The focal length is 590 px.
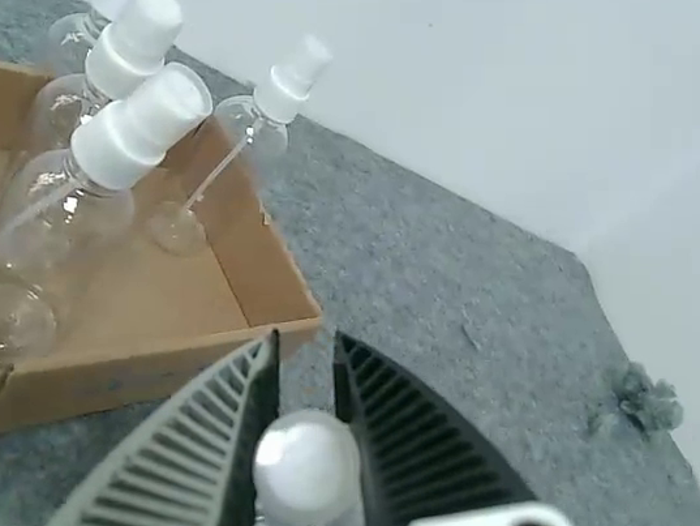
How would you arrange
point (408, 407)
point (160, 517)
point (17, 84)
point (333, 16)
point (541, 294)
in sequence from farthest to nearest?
1. point (541, 294)
2. point (333, 16)
3. point (17, 84)
4. point (408, 407)
5. point (160, 517)

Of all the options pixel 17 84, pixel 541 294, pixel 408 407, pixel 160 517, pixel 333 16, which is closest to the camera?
pixel 160 517

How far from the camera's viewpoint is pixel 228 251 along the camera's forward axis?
40.1 cm

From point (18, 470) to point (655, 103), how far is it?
69.1 cm

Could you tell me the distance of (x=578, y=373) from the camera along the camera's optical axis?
642 mm

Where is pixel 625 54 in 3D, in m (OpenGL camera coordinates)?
(0.282, 0.213, -0.608)

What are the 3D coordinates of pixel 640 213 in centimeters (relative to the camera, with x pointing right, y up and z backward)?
(39.7, 6.8, -80.6)

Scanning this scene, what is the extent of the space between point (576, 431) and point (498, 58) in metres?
0.377

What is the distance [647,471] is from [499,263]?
26.7 cm

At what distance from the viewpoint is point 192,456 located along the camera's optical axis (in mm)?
89

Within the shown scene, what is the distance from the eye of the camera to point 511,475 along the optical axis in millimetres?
87

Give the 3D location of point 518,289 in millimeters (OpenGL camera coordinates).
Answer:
(192, -30, -670)

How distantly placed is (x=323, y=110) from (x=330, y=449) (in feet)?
1.726

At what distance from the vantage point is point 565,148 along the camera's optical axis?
0.696 meters

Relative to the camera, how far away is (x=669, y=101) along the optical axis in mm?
666

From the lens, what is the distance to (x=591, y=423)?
601 millimetres

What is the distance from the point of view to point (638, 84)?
2.098 feet

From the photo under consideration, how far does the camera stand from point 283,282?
369 millimetres

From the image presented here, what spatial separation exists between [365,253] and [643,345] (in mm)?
443

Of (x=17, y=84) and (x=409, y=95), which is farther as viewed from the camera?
(x=409, y=95)

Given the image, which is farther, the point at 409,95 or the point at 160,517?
the point at 409,95

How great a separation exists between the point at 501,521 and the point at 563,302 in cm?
69.4

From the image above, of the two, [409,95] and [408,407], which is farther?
[409,95]
